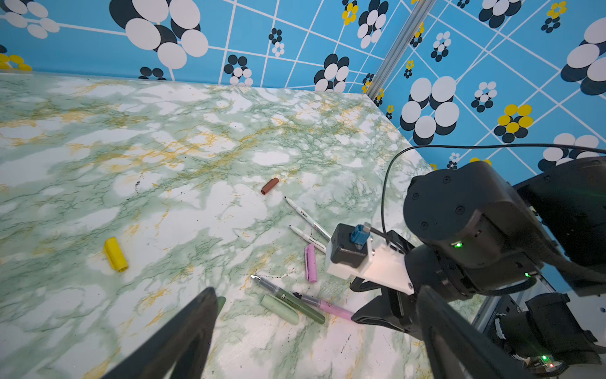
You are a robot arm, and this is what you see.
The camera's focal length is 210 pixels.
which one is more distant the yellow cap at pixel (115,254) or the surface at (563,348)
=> The surface at (563,348), it's more distant.
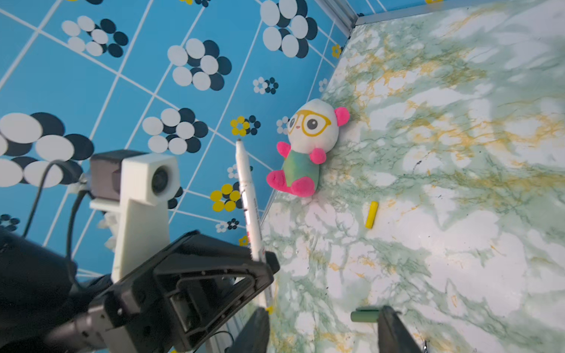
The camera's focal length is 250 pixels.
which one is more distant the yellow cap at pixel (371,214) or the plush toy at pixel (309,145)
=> The plush toy, it's more distant.
